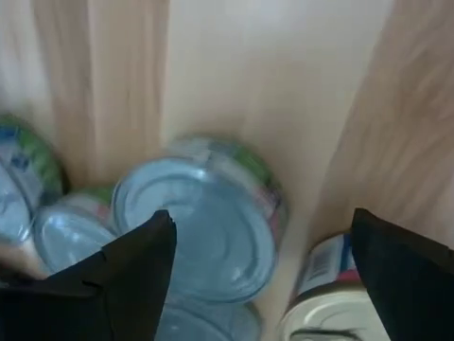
With respect to the picture, does the gold-topped tin located at <334, 313> head down or up to reach the bluish tin located at <198, 232>? up
From the camera's view, to reach the bluish tin located at <198, 232>, which way must the gold-topped tin located at <334, 313> travel horizontally? left
Does a forward move of 20 millimetres take the gripper's fingertips past the bluish tin located at <198, 232>? Reply YES or NO. NO
